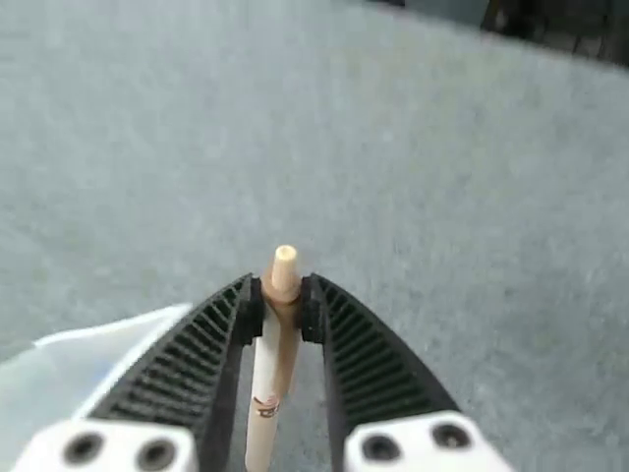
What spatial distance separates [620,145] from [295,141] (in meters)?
0.23

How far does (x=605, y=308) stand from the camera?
27.3 cm

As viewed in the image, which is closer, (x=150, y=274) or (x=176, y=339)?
(x=176, y=339)

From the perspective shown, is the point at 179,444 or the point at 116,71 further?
the point at 116,71

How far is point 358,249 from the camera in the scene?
1.000 ft

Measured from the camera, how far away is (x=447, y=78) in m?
0.34

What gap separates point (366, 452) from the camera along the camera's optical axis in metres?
0.07

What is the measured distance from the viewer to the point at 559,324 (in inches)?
10.75

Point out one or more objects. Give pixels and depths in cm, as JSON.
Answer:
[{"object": "beige pen", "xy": [283, 285], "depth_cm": 12.7}]

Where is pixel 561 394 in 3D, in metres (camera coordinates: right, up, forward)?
(0.147, -0.095, 0.260)

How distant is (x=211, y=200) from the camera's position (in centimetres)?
33.0

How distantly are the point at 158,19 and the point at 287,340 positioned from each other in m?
0.36

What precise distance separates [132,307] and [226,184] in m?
0.11

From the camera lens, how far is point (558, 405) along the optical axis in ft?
0.85

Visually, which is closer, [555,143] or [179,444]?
[179,444]

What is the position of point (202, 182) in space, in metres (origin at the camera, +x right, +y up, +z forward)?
(-0.080, 0.037, 0.336)

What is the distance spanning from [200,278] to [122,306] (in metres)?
0.06

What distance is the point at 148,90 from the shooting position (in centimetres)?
36.9
